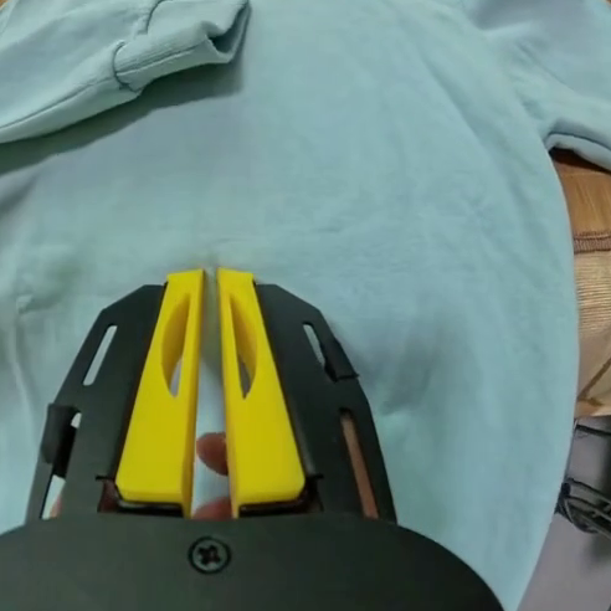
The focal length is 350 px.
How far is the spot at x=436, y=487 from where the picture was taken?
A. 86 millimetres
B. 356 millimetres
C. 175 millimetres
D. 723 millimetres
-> C. 175 millimetres
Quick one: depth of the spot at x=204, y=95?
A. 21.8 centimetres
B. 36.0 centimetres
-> A. 21.8 centimetres
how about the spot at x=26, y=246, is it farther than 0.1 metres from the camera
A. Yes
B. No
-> A. Yes
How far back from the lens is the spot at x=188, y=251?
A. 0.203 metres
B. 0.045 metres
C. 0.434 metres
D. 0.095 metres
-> A. 0.203 metres
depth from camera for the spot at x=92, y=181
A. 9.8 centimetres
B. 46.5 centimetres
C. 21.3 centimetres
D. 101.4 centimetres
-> C. 21.3 centimetres
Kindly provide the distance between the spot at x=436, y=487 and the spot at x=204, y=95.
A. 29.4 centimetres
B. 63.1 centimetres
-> A. 29.4 centimetres
